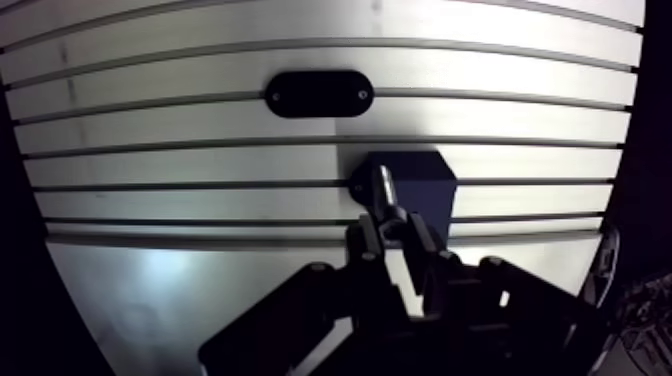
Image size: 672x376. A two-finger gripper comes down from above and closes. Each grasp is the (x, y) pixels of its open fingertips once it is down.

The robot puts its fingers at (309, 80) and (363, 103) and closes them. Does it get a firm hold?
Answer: No

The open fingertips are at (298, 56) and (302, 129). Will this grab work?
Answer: Yes

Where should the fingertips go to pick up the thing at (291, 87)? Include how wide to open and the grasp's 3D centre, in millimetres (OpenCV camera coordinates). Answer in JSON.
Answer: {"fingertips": [[332, 134], [334, 47]], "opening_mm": 88, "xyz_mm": [11, -97, 364]}

